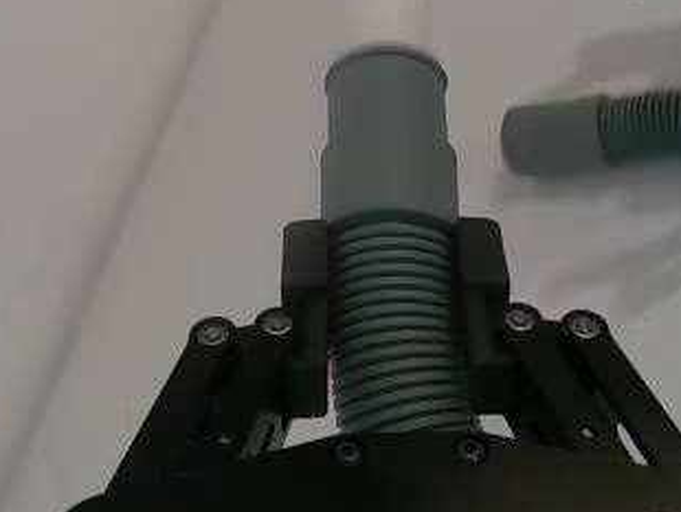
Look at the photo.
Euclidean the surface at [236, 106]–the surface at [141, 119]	7.9 cm
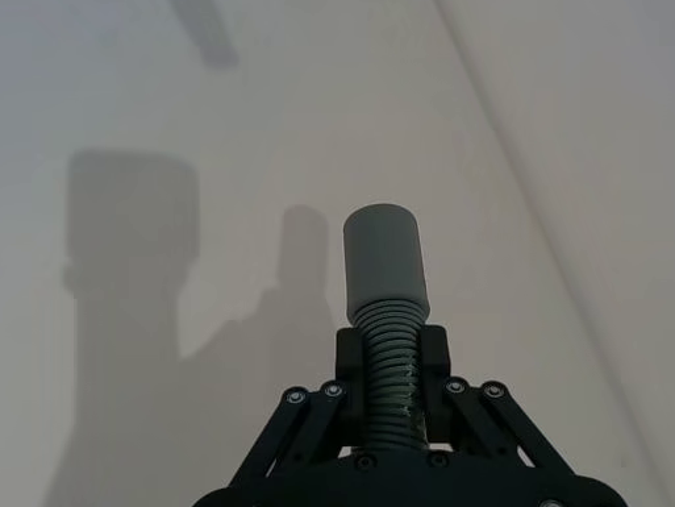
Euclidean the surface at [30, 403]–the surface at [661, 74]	41.6 cm
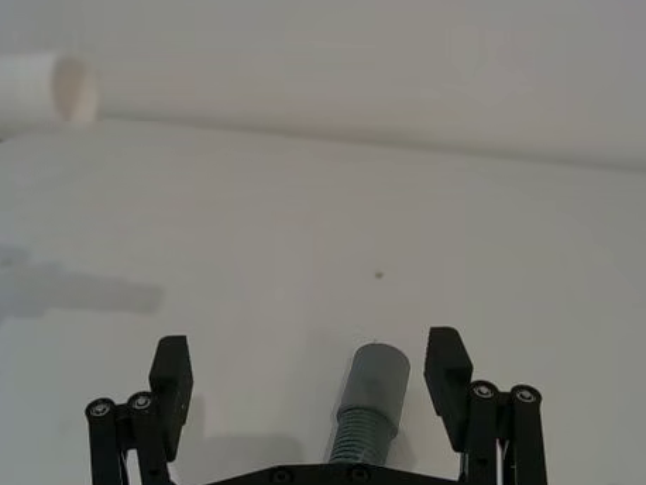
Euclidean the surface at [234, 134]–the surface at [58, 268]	19.4 cm
